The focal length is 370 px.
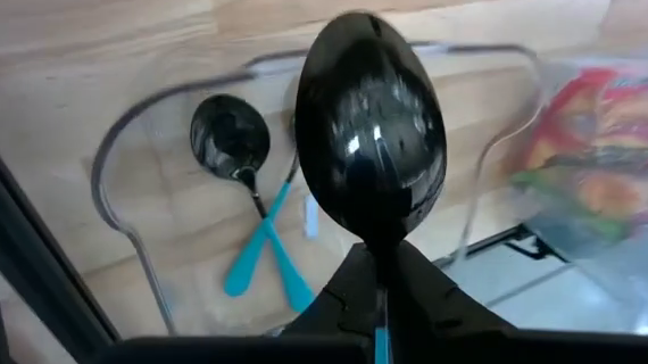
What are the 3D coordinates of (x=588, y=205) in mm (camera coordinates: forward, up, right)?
(282, -19, 211)

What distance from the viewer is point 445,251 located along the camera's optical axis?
13.90 inches

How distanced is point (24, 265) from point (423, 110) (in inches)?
8.94

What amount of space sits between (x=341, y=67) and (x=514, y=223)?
1.143 feet

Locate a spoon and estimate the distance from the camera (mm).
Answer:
(371,138), 94 mm

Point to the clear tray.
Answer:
[107, 178]

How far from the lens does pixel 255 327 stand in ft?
1.00

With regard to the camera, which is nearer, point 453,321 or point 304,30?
point 453,321

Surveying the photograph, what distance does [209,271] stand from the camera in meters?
0.26

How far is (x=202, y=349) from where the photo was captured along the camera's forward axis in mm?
36

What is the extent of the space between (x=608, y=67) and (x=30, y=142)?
36.1 cm

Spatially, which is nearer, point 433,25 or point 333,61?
point 333,61

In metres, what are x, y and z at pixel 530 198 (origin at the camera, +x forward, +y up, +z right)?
(0.337, -0.016, 0.195)

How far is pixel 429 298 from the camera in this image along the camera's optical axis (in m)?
0.07

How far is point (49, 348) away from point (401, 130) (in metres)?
0.28

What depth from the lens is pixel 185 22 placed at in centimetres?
18.5

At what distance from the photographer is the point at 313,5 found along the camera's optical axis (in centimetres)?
20.1

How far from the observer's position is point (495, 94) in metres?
0.28

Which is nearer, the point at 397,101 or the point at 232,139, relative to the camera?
the point at 397,101
